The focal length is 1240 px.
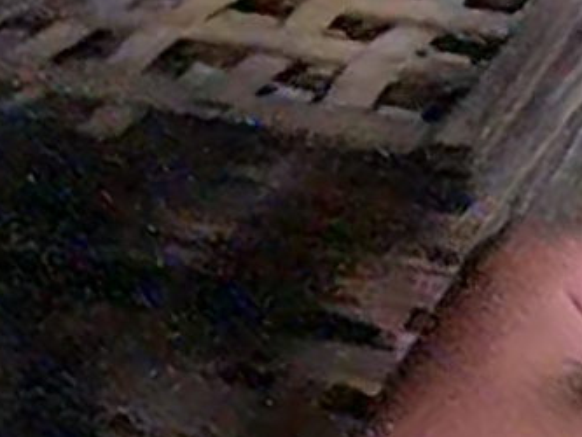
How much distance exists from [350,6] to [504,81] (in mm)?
146

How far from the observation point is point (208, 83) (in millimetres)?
663

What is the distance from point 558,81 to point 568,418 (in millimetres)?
411

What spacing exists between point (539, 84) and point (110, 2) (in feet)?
0.849

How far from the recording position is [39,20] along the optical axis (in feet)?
2.406

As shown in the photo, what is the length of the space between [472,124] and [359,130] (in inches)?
2.34

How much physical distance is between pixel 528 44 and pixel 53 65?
0.262 metres

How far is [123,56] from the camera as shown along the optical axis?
68.3 cm

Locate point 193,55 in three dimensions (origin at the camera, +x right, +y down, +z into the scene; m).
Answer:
(-0.054, -0.090, 0.687)

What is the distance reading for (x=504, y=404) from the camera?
28.0cm

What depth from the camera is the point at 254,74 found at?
0.659m

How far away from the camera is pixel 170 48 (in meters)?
0.687

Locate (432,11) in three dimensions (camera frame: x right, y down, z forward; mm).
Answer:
(86, -126, 745)

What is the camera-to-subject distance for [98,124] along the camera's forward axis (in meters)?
0.669

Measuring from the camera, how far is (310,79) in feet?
2.219

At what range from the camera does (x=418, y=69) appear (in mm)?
642

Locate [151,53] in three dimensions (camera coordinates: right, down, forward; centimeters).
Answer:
(-7.6, -9.0, 68.2)
